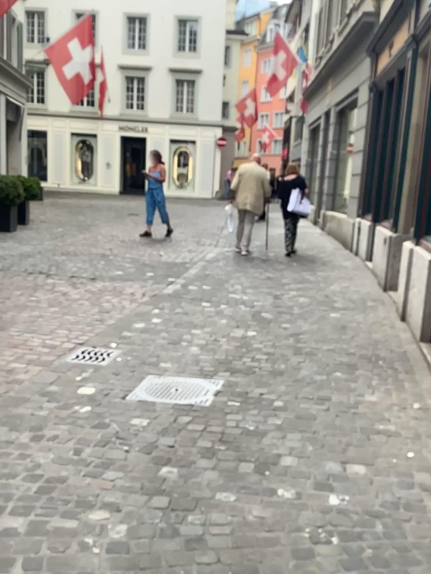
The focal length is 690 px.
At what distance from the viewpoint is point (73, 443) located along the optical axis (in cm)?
336

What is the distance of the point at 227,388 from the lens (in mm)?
4348

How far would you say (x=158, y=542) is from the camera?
2.49m

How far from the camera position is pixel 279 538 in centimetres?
255

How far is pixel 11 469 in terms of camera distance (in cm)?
306

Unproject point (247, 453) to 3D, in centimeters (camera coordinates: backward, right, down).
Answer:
(-335, 16, 82)

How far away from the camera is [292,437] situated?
3.58m

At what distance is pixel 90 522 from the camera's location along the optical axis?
2614 mm

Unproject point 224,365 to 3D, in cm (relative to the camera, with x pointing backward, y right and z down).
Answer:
(-485, 6, 56)

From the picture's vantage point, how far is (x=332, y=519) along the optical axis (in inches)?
107

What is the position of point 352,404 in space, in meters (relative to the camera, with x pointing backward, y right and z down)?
(-4.10, 0.82, 0.71)

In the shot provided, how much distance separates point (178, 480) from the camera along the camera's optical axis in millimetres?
3025
